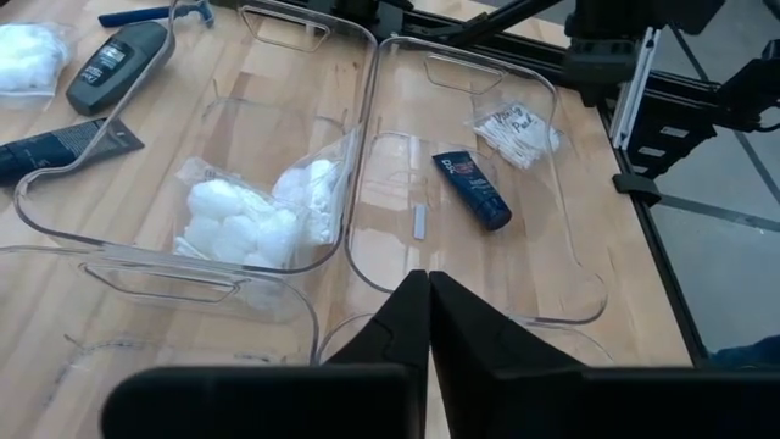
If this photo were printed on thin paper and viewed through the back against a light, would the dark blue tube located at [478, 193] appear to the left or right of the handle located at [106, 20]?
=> left
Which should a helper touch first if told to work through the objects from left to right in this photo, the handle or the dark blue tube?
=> the handle
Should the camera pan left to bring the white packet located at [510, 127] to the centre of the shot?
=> no
